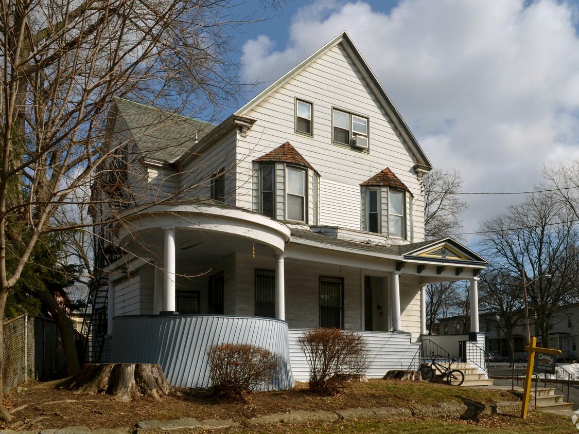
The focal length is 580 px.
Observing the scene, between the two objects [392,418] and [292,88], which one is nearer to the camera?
[392,418]

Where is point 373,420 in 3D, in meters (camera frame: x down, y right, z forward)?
(3.82, 1.58, 10.77)

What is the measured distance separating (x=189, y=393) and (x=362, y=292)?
30.7ft

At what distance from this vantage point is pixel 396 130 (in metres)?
21.5

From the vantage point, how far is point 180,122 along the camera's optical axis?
32.0 feet

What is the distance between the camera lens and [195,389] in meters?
11.4

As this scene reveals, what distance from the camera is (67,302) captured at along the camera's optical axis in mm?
21091

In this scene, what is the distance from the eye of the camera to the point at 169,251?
492 inches

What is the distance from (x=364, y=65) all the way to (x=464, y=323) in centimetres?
4996

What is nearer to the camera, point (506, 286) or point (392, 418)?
point (392, 418)

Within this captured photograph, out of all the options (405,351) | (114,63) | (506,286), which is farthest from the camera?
(506,286)

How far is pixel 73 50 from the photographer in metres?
9.94

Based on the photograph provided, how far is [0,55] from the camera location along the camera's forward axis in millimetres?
8805

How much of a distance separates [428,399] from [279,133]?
9.41 m

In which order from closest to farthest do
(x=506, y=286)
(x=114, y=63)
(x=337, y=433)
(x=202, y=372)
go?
(x=114, y=63) < (x=337, y=433) < (x=202, y=372) < (x=506, y=286)

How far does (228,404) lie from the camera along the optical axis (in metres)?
10.3

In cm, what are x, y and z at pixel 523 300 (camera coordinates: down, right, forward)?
(735, 2070, 5083)

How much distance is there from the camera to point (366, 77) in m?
21.0

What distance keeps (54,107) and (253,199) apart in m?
8.96

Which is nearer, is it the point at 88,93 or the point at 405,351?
the point at 88,93

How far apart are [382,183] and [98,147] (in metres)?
12.1

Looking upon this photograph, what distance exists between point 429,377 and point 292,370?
4296mm

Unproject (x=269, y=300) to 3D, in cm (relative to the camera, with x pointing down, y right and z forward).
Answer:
(244, -59, 1689)
